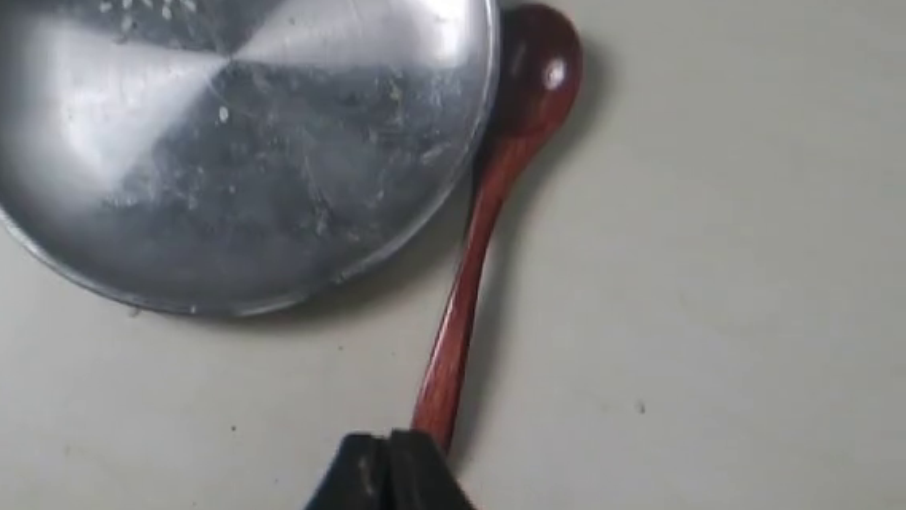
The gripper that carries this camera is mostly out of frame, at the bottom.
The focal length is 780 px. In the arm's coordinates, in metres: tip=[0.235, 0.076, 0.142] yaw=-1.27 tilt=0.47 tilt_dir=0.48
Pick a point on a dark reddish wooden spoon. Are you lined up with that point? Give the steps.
Dark reddish wooden spoon: at (543, 58)
Going straight down, the gripper lands at: (421, 420)
Gap right in the picture ≈ 0.042 m
Gap up in the picture ≈ 0.128 m
Picture right, in the arm's axes = (cos(yaw), sin(yaw)) = (cos(-1.27), sin(-1.27)) = (0.296, -0.955)
Picture up, in the arm's axes = (-sin(yaw), cos(yaw)) = (0.955, 0.296)
Move = gap right × picture right + gap up × picture up = 0.042 × (0.296, -0.955) + 0.128 × (0.955, 0.296) = (0.135, -0.002) m
New position = tip + move = (0.235, 0.076) + (0.135, -0.002) = (0.370, 0.074) m
Distance to move = √(0.135² + (-0.002)²) = 0.135 m
Lined up (within 0.02 m)? 0.135 ≥ 0.02, so no
